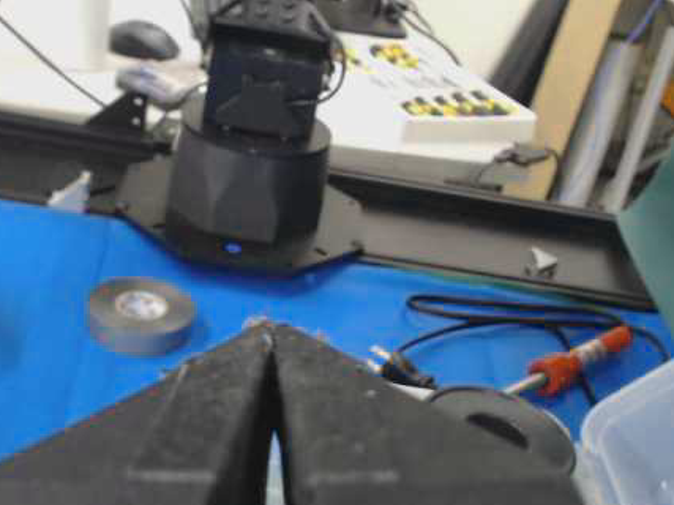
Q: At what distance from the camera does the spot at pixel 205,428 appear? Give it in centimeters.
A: Roughly 10.6 cm from the viewpoint.
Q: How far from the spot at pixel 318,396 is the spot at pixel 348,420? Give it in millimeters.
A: approx 9 mm
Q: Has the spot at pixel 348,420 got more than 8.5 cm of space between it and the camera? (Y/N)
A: Y
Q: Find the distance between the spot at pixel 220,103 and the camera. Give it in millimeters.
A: About 726 mm.
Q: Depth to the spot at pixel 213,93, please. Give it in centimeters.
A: Around 72.2 cm.
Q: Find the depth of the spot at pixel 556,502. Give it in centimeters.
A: That's 8.6 cm.
